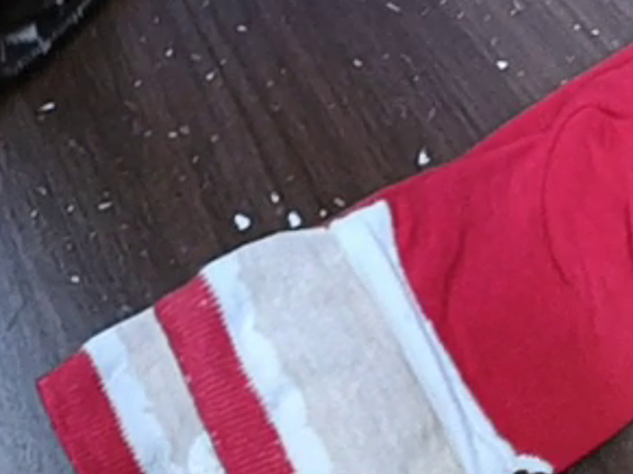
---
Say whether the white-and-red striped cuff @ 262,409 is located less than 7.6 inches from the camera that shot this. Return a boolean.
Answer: True
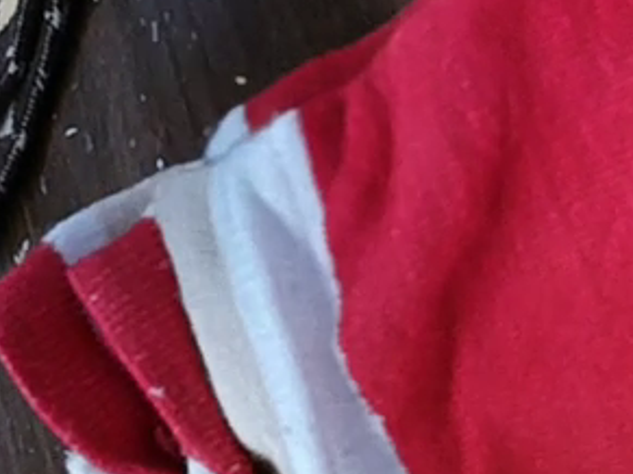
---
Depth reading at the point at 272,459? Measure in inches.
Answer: Roughly 3.1 inches
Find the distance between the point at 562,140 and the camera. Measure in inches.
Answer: Roughly 2.7 inches
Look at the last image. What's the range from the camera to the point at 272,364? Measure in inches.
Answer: Roughly 3.0 inches
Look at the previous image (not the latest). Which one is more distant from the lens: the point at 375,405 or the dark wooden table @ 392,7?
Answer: The dark wooden table @ 392,7
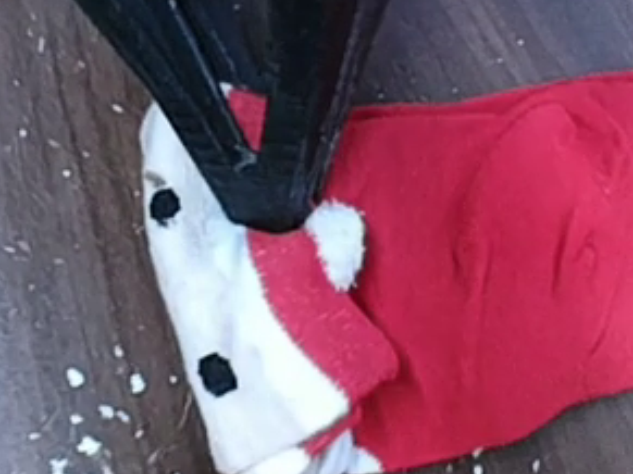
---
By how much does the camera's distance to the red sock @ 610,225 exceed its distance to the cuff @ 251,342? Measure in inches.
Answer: Roughly 1.8 inches
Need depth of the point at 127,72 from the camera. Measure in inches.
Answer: Roughly 6.8 inches
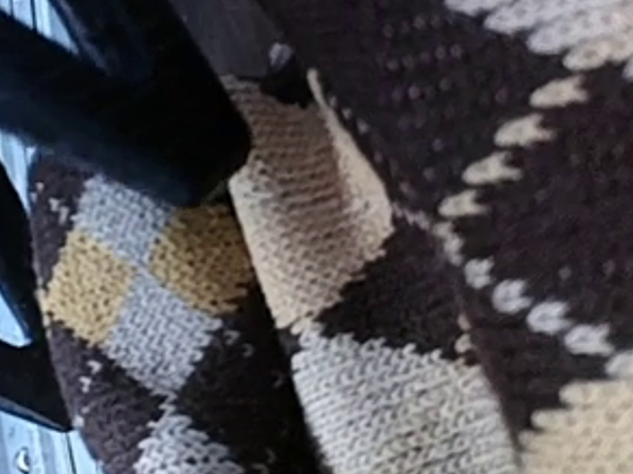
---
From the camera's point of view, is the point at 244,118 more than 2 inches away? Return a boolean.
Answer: True
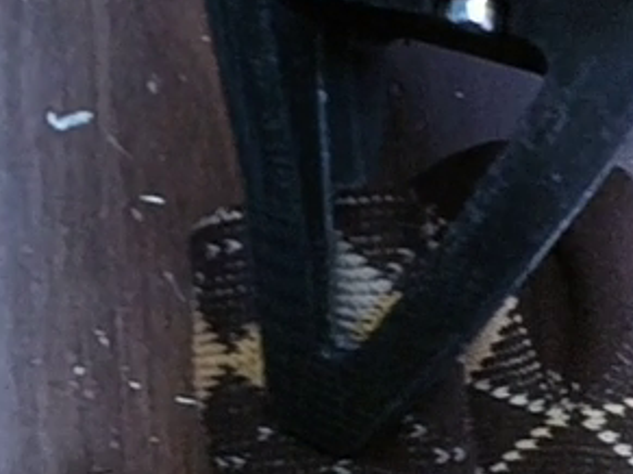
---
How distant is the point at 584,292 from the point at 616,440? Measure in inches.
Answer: Roughly 1.1 inches
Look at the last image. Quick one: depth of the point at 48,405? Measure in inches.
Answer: Roughly 4.5 inches
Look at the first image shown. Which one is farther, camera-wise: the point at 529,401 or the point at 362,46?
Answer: The point at 362,46
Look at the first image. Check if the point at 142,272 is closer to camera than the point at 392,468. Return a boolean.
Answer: False
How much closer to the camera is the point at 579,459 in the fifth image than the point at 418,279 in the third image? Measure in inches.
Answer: 1.7 inches
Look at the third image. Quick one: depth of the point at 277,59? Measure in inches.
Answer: Roughly 4.7 inches
